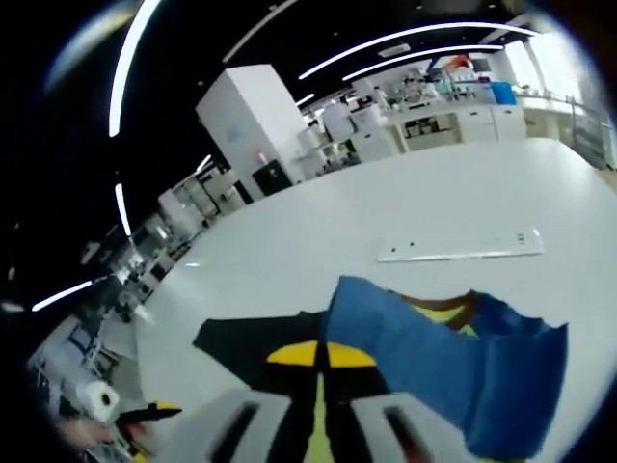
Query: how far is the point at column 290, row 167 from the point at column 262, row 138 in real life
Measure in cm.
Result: 57.1 centimetres.
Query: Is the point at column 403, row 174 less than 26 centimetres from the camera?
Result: No.
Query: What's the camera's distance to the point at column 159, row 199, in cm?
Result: 437.0 centimetres.
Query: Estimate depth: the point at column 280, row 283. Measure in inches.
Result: 17.3 inches.
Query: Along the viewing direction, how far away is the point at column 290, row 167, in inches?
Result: 102.0 inches.
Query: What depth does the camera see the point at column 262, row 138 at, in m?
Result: 2.362 metres.
